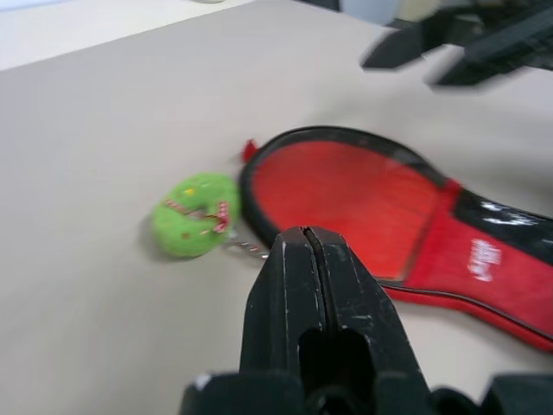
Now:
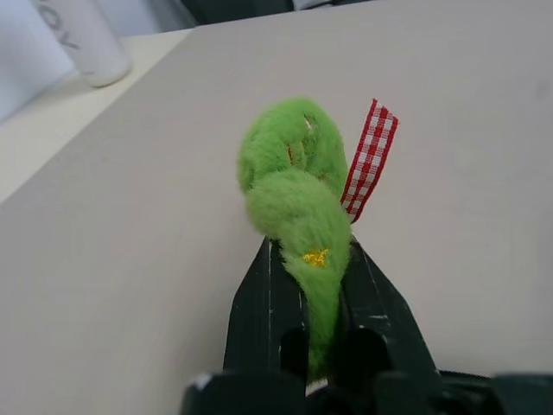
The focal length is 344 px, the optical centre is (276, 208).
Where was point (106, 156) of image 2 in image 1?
[202, 33]
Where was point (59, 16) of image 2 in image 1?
out of view
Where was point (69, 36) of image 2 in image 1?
out of view
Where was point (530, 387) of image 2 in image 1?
on the gripper
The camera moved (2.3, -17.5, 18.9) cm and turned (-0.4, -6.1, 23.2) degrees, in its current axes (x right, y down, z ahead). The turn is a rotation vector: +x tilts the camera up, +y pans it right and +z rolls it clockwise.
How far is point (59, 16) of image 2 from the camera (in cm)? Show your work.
Same point in image 1: out of view, so can't triangulate
Estimated depth ≈ 49.1 cm
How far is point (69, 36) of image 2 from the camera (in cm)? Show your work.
Same point in image 1: out of view, so can't triangulate
Estimated depth ≈ 51.1 cm
